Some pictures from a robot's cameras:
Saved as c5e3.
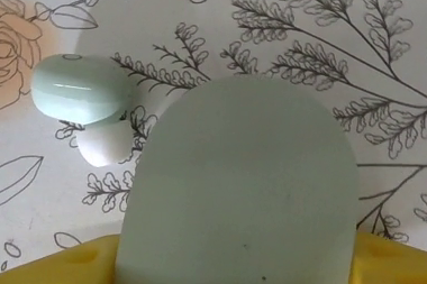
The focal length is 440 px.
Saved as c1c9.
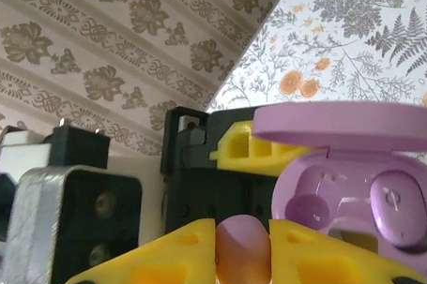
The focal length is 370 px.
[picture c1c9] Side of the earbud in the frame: right.
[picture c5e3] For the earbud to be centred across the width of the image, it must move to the right.
